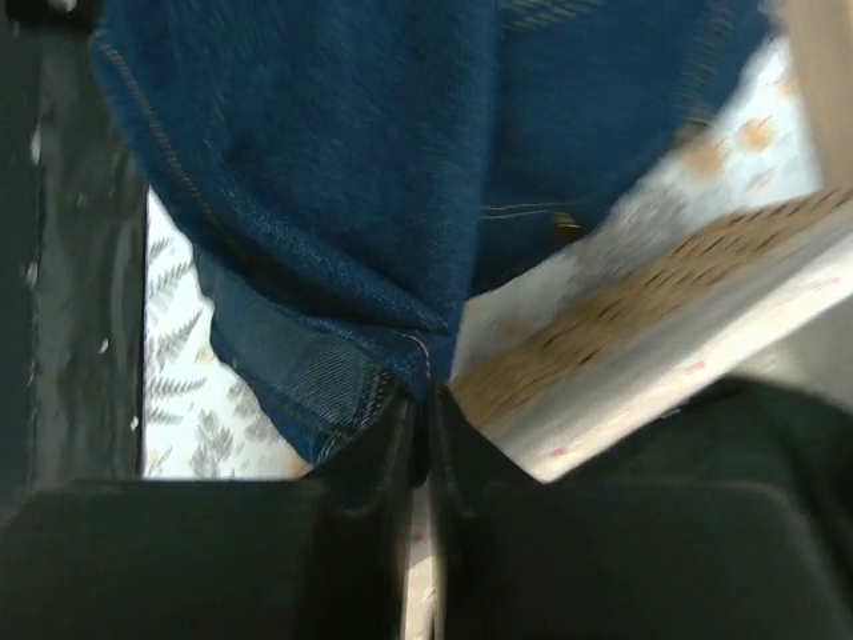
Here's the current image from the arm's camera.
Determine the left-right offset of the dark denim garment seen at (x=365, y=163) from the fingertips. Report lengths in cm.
1.6 centimetres to the left

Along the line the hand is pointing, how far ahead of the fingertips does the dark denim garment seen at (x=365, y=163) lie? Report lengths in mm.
47 millimetres

